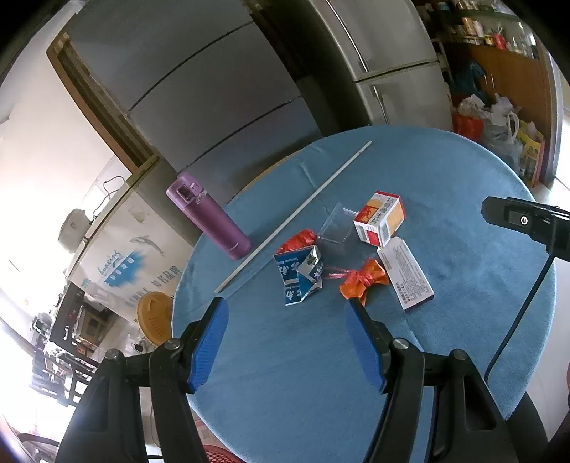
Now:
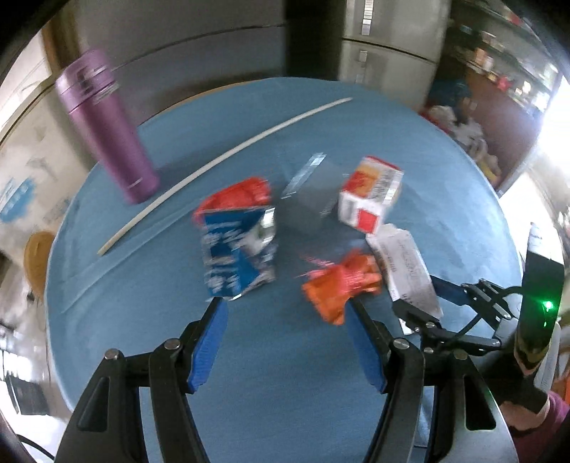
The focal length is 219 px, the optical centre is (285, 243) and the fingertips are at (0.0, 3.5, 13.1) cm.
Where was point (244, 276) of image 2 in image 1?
[303, 288]
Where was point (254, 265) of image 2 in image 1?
[309, 280]
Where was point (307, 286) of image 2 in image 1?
[340, 287]
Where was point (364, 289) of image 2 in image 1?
[374, 282]
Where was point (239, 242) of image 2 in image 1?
[298, 269]
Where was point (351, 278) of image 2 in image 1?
[363, 278]
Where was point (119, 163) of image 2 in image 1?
[220, 236]
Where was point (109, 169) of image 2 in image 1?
[215, 241]
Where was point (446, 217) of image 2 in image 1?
[452, 214]
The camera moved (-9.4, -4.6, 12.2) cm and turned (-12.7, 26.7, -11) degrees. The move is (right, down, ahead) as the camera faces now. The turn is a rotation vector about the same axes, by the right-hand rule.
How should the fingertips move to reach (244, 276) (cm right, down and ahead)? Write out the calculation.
Match in image 1: (303, 288)
Lens distortion: small
Without the rotation = (303, 288) rotated by (12.7, -26.7, 11) degrees = (193, 232)
Disparity in x = 193 - 244 = -51 px
Pixels from centre = 193 - 285 = -92 px
Depth = (focal length * move right - pixels from centre * move ahead) / disparity = (219 * (-9.4) - (-92) * 12.2) / (-51) = (-2058.6 - (-1122.4)) / (-51) = -936.2 / (-51) = 18.4 cm
Right of the camera ~ -3.6 cm
Down from the camera ~ 2.8 cm
From the fingertips = (right, down, depth) - fingertips = (-3.6, 2.8, 18.4) - (0.0, 3.5, 13.1) = (-3.6, -0.7, 5.3) cm
If I closed now, would that point be between the fingertips? no
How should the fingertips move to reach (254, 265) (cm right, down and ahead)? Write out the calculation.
Match in image 1: (309, 280)
Lens distortion: small
Without the rotation = (309, 280) rotated by (12.7, -26.7, 11) degrees = (201, 225)
Disparity in x = 201 - 254 = -53 px
Pixels from centre = 201 - 285 = -84 px
Depth = (focal length * move right - pixels from centre * move ahead) / disparity = (219 * (-9.4) - (-84) * 12.2) / (-53) = (-2058.6 - (-1024.8)) / (-53) = -1033.8 / (-53) = 19.5 cm
Right of the camera = (x - centre x) * depth / focal length = (254 - 285) * 19.5 / 219 = -2.8 cm
Down from the camera = (y - centre y) * depth / focal length = (265 - 243) * 19.5 / 219 = 2.0 cm
From the fingertips = (right, down, depth) - fingertips = (-2.8, 2.0, 19.5) - (0.0, 3.5, 13.1) = (-2.8, -1.5, 6.4) cm
If I closed now, would that point be between the fingertips? no
